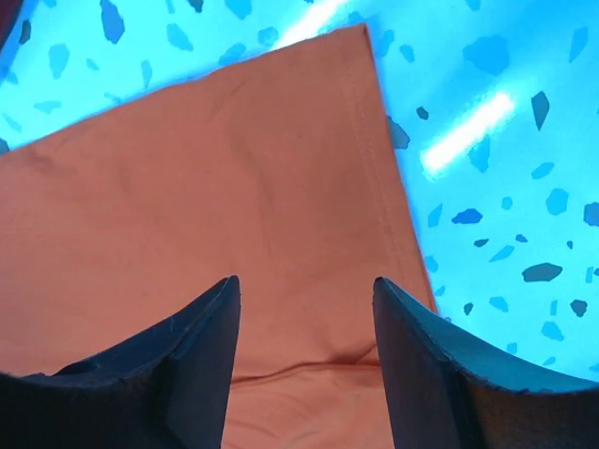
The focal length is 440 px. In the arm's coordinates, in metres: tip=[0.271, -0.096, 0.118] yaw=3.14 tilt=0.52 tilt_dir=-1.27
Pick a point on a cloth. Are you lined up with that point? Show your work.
Cloth: pixel (252, 171)
Where the gripper would land: (340, 194)
Gap right in the picture ≈ -0.051 m
Gap up in the picture ≈ 0.012 m
Picture right, in the arm's axes = (cos(yaw), sin(yaw)) = (cos(3.14), sin(3.14)) = (-1.000, 0.002)
Picture up, in the arm's axes = (-sin(yaw), cos(yaw)) = (-0.002, -1.000)
Move = gap right × picture right + gap up × picture up = -0.051 × (-1.000, 0.002) + 0.012 × (-0.002, -1.000) = (0.051, -0.012) m
Target = tip + move = (0.271, -0.096) + (0.051, -0.012) = (0.322, -0.108) m
Length of the move = √(0.051² + (-0.012)²) = 0.052 m
Lined up (within 0.02 m)? 0.052 ≥ 0.02, so no
